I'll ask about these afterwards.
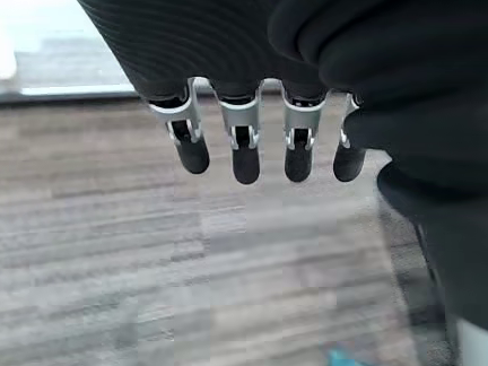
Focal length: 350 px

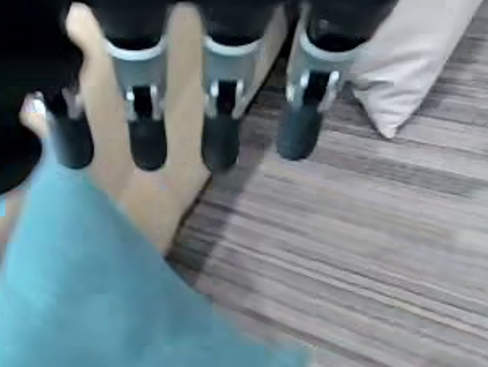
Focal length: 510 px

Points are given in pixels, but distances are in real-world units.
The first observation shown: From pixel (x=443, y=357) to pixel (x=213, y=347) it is 411 mm.
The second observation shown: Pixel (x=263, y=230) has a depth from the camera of 831 mm.
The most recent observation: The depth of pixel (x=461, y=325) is 665 mm.
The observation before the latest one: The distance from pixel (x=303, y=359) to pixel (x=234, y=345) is 117 mm.
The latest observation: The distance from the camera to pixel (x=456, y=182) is 792 mm.
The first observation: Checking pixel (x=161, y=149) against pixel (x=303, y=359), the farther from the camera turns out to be pixel (x=161, y=149).
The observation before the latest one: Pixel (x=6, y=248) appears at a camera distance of 590 mm.
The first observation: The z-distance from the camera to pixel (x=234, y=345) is 547 mm.
